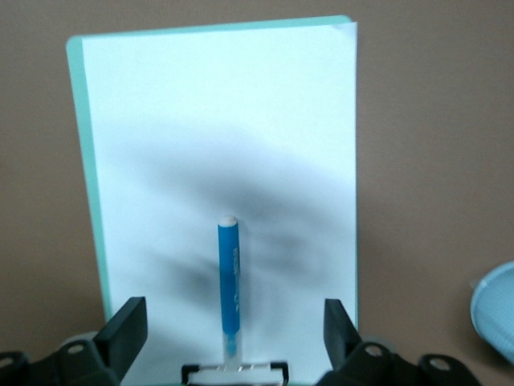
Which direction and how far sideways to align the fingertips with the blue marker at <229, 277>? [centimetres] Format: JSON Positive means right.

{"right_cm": -1.2}

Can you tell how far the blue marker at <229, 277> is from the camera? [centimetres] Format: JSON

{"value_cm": 25.1}

